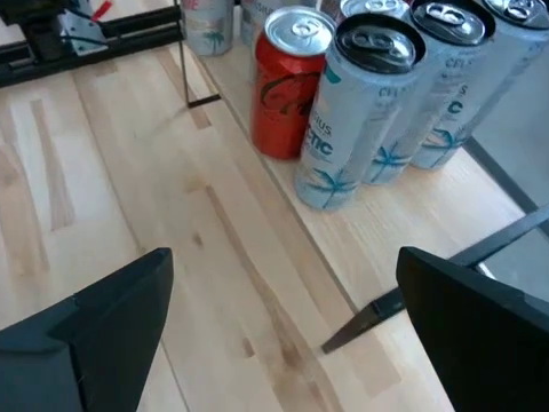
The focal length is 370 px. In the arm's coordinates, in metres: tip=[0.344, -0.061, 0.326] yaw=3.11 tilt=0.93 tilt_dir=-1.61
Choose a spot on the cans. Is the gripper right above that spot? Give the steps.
Cans: at (353, 103)
Spot straight below the gripper: (261, 392)
Error right in the image: about 0.046 m
Error up in the image: about 0.127 m
Image right, in the arm's axes = (cos(yaw), sin(yaw)) = (cos(3.11), sin(3.11)) = (-1.000, 0.032)
Image up, in the arm's axes = (-sin(yaw), cos(yaw)) = (-0.032, -1.000)
Move = error right * image right + error up * image up = 0.046 * (-1.000, 0.032) + 0.127 * (-0.032, -1.000) = (-0.050, -0.126) m
Target = tip + move = (0.344, -0.061) + (-0.050, -0.126) = (0.294, -0.187) m
Length of the move = sqrt((-0.050)^2 + (-0.126)^2) = 0.136 m
Lined up (within 0.02 m)? 0.136 >= 0.02, so no
